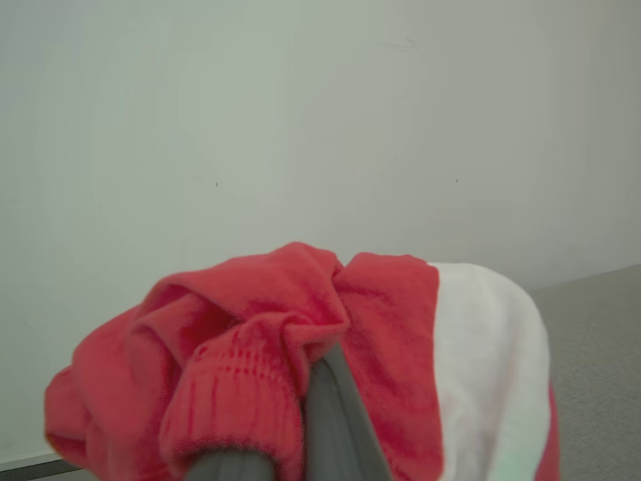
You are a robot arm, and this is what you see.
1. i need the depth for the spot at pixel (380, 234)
Roughly 75.4 cm.
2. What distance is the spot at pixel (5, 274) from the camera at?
Roughly 54.8 cm.
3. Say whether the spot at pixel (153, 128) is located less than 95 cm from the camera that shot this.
Yes.
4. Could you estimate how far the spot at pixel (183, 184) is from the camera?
Roughly 61.8 cm.
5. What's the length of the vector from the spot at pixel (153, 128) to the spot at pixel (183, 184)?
Roughly 10.9 cm.
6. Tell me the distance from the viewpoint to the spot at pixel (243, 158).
Roughly 64.2 cm.
